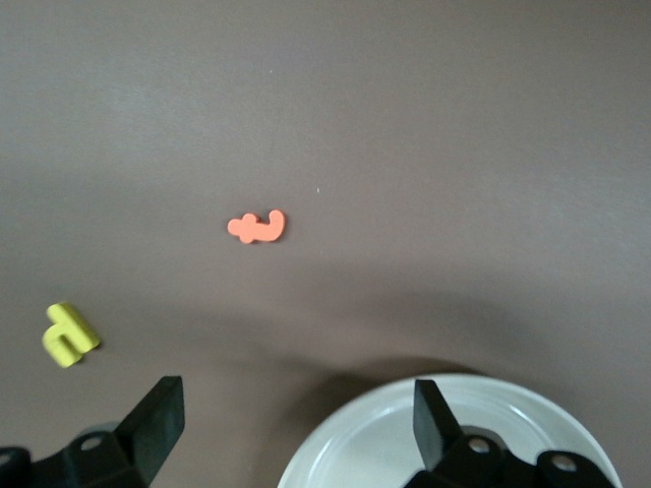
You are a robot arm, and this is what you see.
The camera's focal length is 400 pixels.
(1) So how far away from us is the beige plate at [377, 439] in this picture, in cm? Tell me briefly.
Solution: Relative to the camera, the beige plate at [377, 439] sits at a depth of 22.6 cm.
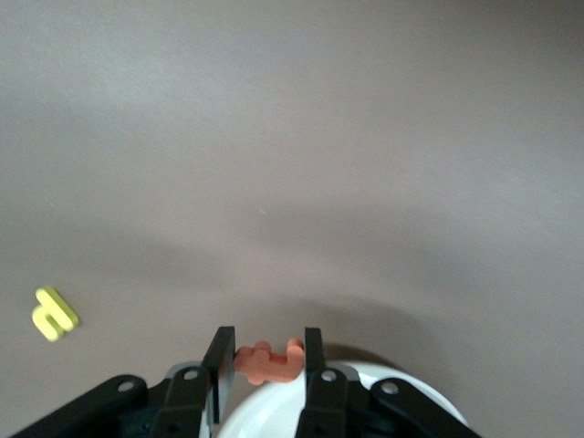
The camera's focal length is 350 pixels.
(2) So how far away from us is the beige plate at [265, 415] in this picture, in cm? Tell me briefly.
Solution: Relative to the camera, the beige plate at [265, 415] sits at a depth of 25.9 cm.
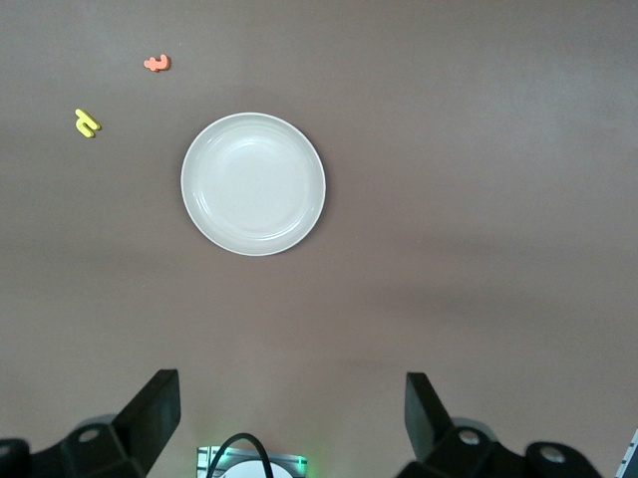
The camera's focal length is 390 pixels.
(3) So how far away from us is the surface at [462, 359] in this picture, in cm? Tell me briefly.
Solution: Relative to the camera, the surface at [462, 359] sits at a depth of 63.1 cm.
